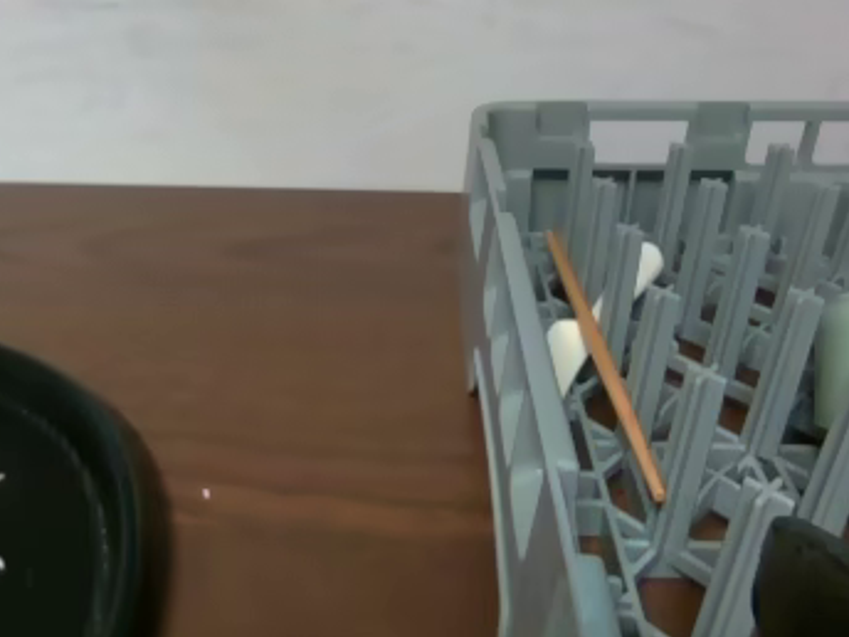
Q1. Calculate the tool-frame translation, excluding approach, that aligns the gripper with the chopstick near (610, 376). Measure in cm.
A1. right: 10.8, down: 9.7

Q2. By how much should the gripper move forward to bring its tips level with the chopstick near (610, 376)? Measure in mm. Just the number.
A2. 218

